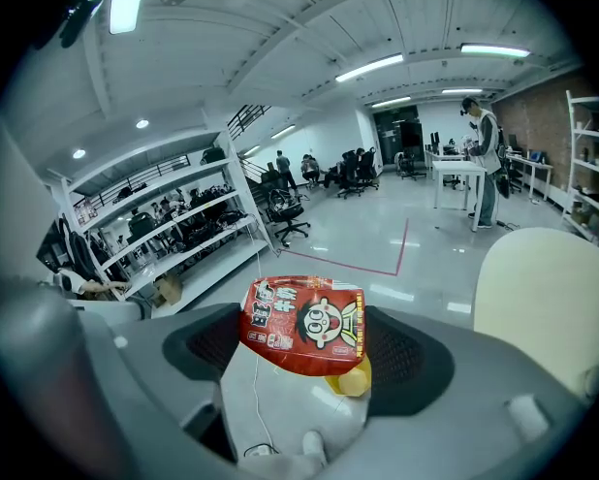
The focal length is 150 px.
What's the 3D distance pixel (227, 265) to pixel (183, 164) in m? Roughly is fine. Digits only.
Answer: 6.7
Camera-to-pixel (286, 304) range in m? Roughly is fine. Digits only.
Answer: 0.1
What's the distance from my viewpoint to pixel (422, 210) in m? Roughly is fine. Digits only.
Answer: 2.0
